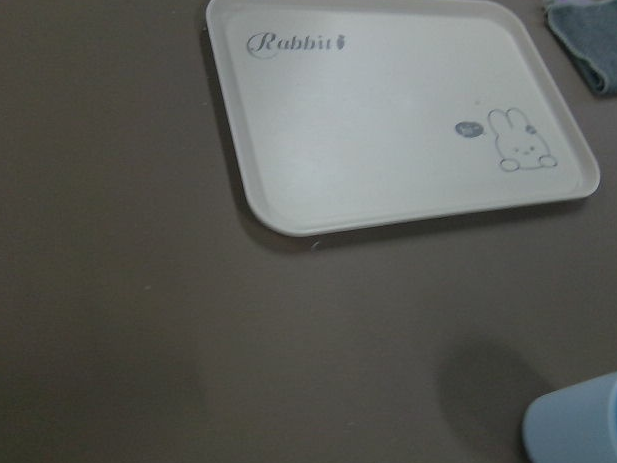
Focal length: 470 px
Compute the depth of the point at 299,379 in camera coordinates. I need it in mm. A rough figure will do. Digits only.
280

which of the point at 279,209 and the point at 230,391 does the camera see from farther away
point at 279,209

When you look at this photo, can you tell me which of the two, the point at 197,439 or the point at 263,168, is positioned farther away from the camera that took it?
point at 263,168

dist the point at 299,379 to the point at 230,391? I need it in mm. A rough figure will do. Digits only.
41

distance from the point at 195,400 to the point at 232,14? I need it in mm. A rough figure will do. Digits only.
295

